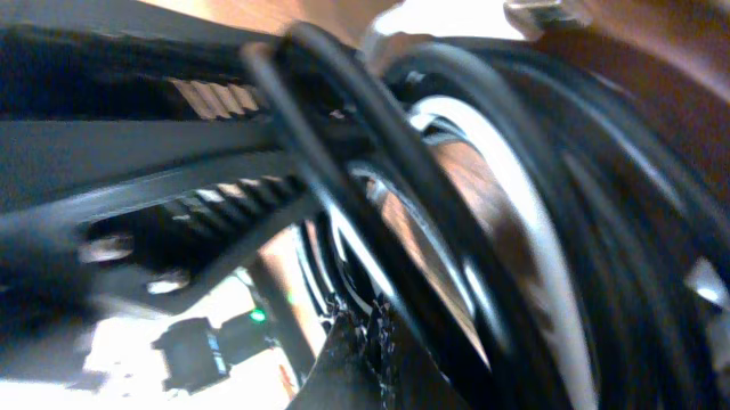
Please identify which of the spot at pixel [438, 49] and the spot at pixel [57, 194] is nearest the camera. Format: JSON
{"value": "spot at pixel [57, 194]"}
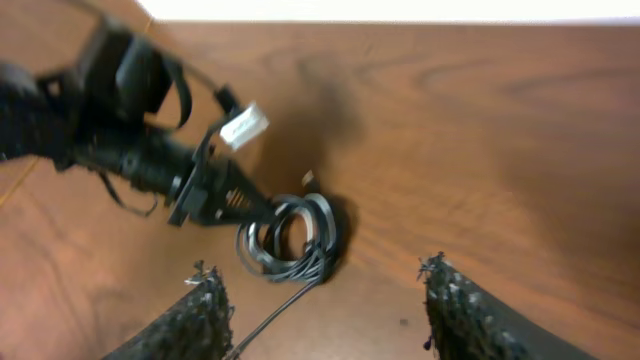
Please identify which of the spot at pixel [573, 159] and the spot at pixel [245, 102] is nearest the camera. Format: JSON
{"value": "spot at pixel [573, 159]"}
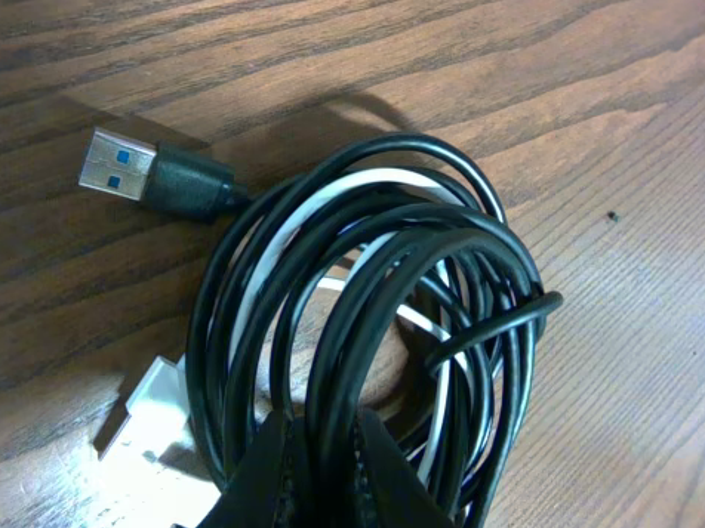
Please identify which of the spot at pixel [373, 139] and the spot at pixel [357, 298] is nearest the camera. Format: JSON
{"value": "spot at pixel [357, 298]"}
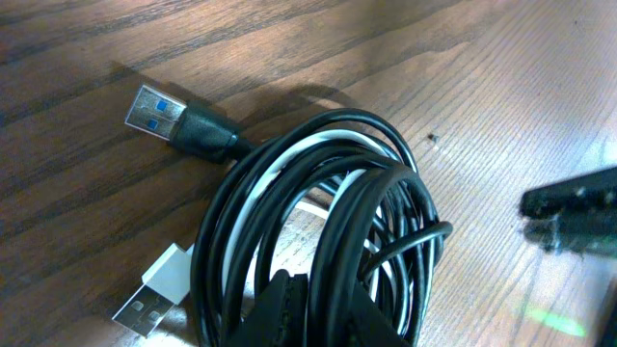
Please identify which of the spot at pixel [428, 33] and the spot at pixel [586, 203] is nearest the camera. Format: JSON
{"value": "spot at pixel [586, 203]"}
